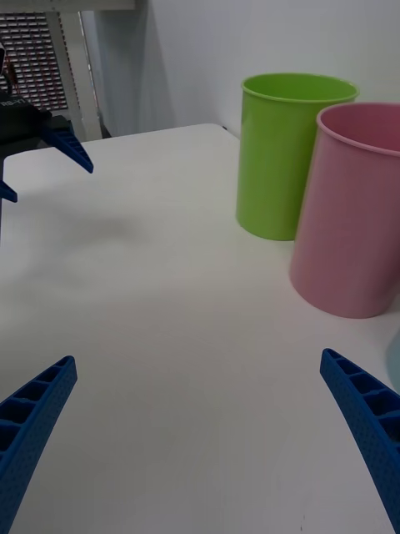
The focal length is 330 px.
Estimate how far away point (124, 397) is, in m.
0.350
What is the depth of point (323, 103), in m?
0.401
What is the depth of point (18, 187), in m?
0.697
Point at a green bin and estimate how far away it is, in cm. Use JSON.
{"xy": [287, 158], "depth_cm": 45.3}
